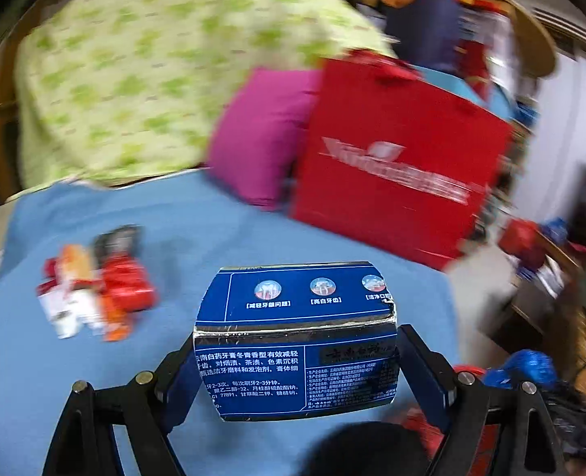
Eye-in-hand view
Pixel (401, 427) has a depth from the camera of 0.195 m.
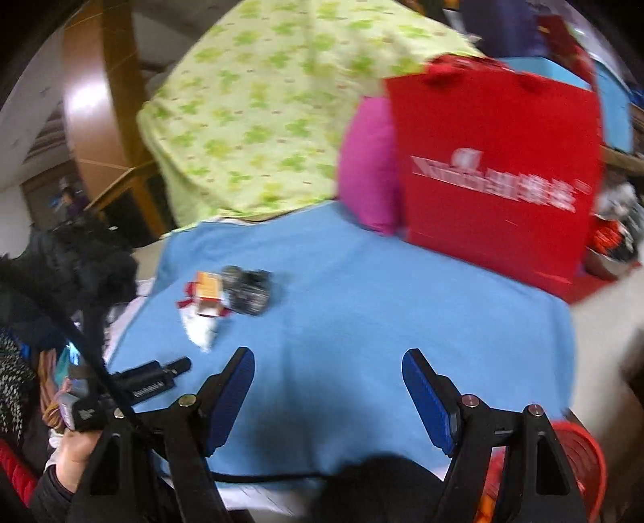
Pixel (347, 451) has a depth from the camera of 0.221 m.
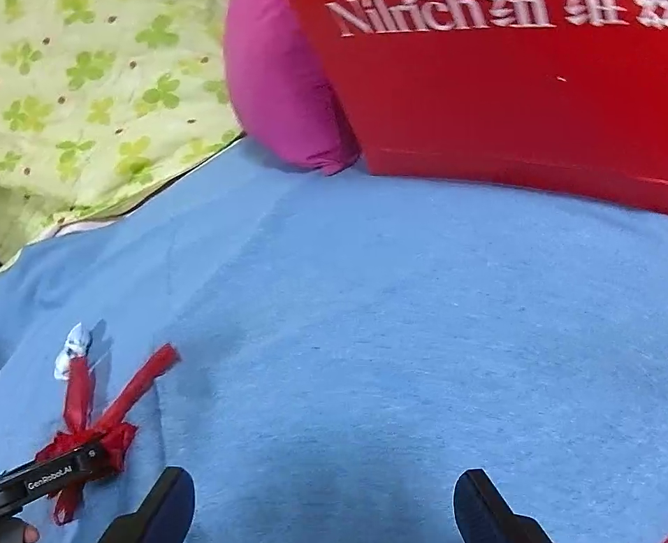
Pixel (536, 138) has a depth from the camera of 0.282 m.
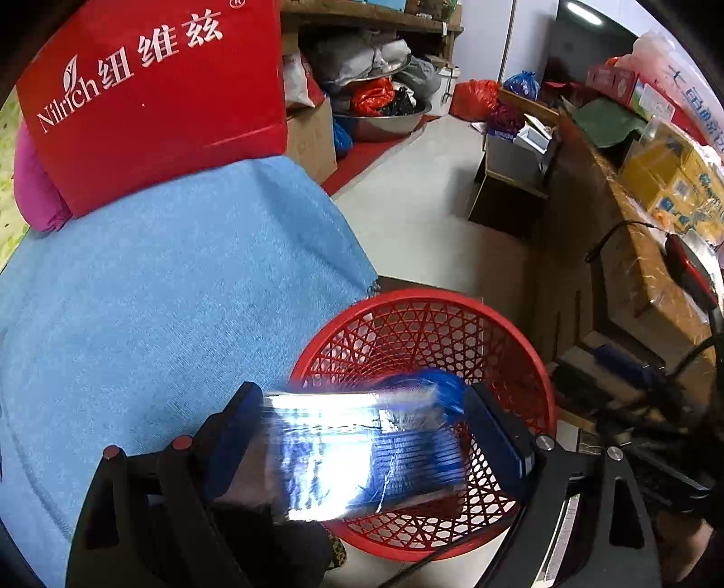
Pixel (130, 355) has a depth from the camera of 0.150 m.
